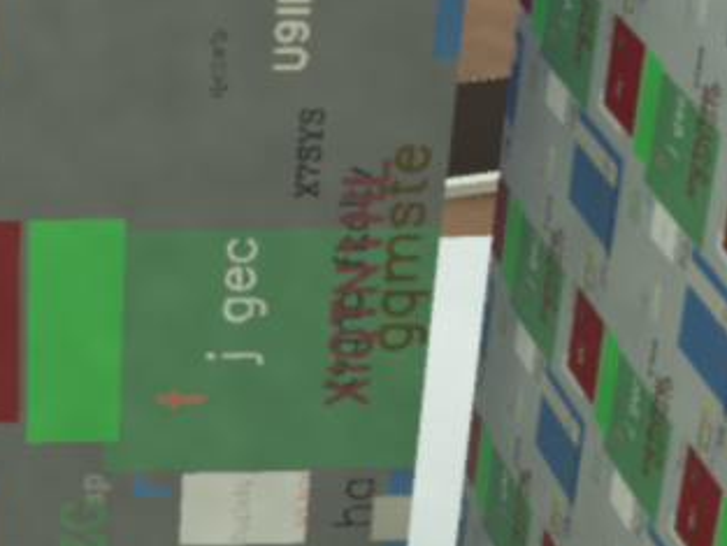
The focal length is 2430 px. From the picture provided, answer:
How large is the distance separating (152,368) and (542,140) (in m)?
0.10

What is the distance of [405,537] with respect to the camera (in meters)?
0.60

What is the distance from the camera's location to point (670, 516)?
0.50 meters

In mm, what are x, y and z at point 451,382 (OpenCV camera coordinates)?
(27, 33, 749)

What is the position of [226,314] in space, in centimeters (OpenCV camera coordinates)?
(-3.2, 1.0, 56.2)

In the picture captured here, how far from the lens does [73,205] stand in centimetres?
54.2

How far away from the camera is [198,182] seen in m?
0.55

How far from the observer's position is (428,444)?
28.20 inches

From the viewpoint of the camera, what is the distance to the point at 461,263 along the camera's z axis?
81.7 centimetres

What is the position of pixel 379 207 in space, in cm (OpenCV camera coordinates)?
(0.4, -1.5, 55.5)

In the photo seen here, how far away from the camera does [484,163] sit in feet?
2.85

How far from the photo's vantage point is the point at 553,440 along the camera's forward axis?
1.844 feet

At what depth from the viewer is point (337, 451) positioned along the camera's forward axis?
1.922ft
